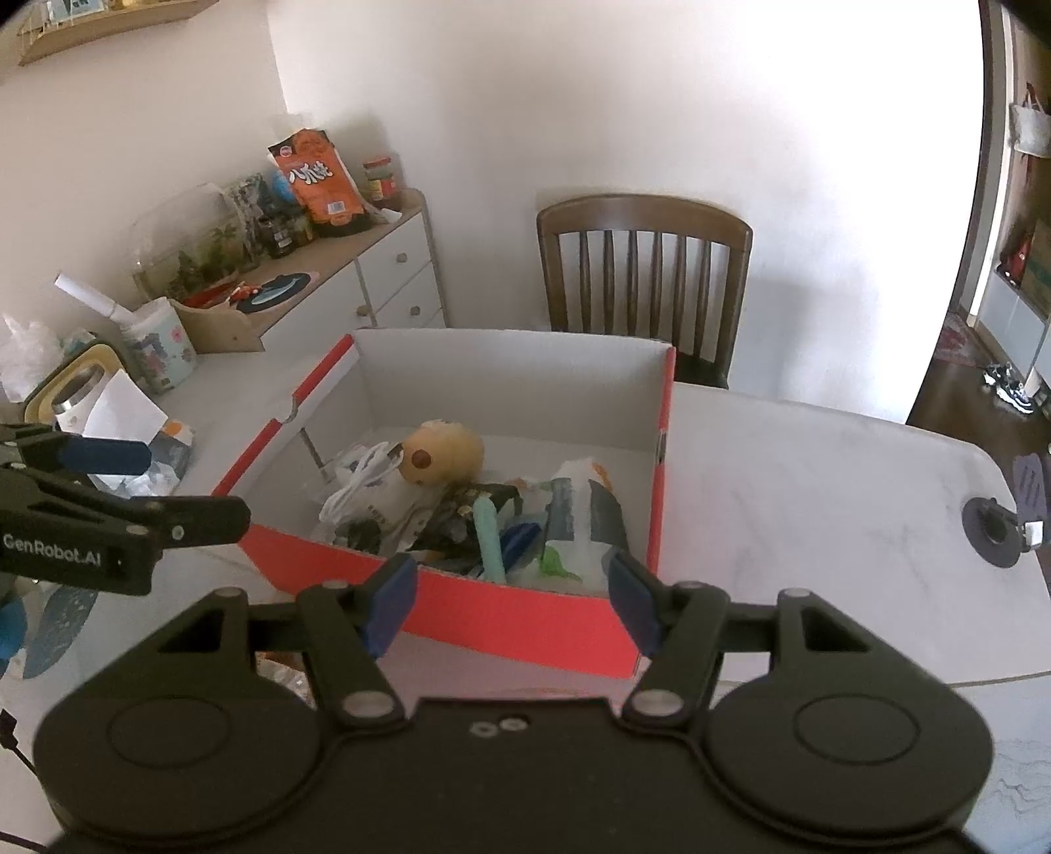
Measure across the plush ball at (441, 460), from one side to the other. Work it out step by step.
Physical span ≈ 4.5 cm
Opposite edges: (439, 484), (446, 421)
Span in the image = √((446 − 439)² + (484 − 421)²) = 63 px
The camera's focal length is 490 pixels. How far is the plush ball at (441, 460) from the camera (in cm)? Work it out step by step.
Distance = focal length × physical span ÷ span in the image = 490 × 4.5 ÷ 63 = 35.0 cm
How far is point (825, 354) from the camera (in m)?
1.001
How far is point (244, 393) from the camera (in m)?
0.571
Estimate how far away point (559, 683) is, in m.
0.279
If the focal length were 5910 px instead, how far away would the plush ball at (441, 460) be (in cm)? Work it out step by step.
Distance = focal length × physical span ÷ span in the image = 5910 × 4.5 ÷ 63 = 422.1 cm
